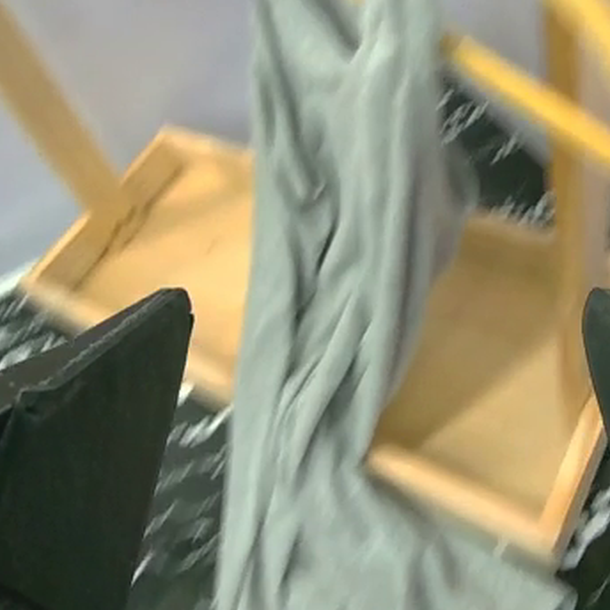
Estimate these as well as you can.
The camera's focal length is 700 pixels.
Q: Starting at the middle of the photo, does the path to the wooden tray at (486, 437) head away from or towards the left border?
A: away from
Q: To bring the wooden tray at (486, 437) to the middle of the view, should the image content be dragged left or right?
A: left
